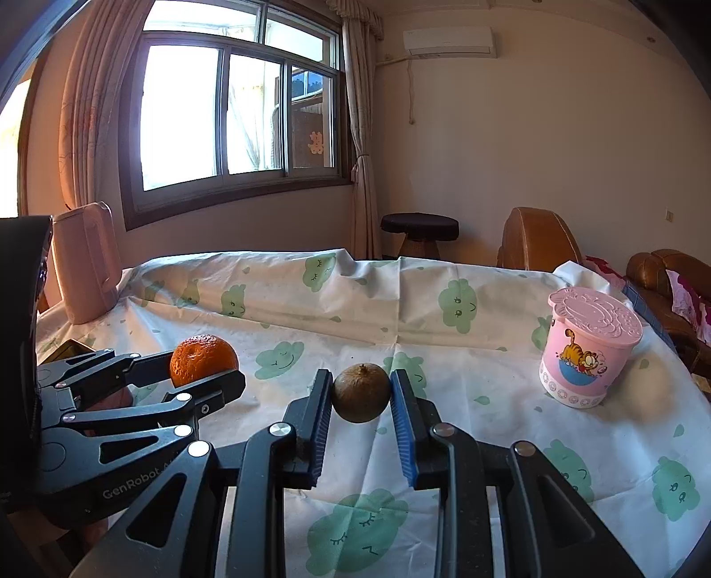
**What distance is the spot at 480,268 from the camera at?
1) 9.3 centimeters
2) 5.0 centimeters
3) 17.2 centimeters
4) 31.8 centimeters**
4)

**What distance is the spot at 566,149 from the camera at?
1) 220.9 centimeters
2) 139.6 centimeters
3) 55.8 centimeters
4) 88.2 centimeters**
2)

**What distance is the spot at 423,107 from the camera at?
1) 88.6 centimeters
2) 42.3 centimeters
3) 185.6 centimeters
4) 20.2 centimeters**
3)

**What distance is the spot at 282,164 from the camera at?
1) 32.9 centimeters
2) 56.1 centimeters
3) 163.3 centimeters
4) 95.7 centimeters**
3)

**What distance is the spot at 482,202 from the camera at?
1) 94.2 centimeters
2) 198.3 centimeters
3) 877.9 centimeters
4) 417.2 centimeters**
2)

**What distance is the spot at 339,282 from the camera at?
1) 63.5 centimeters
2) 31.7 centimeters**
2)

